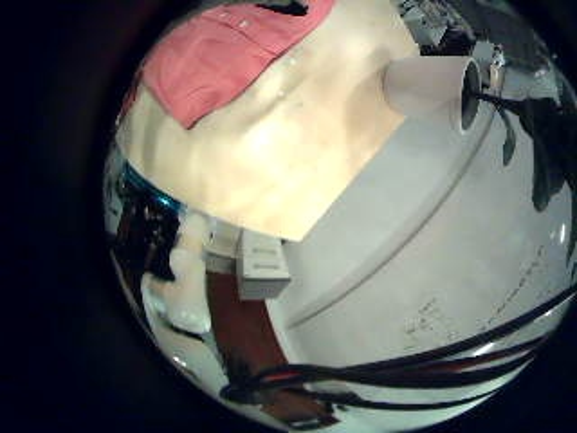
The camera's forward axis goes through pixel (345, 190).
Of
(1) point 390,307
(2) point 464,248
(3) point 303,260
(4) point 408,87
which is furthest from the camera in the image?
(3) point 303,260

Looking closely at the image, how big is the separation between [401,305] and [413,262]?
0.799ft

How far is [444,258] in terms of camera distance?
513mm

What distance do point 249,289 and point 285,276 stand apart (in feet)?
1.080

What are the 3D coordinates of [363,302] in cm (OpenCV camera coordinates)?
(10.0, 65.1, 64.6)

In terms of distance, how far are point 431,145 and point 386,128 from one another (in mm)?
558

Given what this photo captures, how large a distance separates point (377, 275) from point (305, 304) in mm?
722

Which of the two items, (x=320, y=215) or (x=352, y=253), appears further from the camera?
(x=352, y=253)

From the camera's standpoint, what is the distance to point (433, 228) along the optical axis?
599 millimetres

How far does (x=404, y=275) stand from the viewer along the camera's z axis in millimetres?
592

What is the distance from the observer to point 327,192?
0.410 meters

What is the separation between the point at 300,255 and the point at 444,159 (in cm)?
133.6

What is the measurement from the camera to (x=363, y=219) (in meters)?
0.873

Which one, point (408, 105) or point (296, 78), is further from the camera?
point (408, 105)

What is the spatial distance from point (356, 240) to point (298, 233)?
49.9 cm

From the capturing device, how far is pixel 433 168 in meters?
0.702

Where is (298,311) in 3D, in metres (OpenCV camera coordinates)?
(-0.420, 1.057, 0.891)

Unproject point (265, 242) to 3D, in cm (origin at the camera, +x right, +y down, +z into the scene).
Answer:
(-75.9, 49.0, 111.3)

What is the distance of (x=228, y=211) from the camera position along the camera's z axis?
0.906ft

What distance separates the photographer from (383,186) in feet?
2.849

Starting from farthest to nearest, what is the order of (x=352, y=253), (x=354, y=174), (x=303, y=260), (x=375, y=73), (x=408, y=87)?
(x=303, y=260) → (x=352, y=253) → (x=354, y=174) → (x=375, y=73) → (x=408, y=87)

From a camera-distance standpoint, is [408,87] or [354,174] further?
[354,174]

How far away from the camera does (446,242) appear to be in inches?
21.14
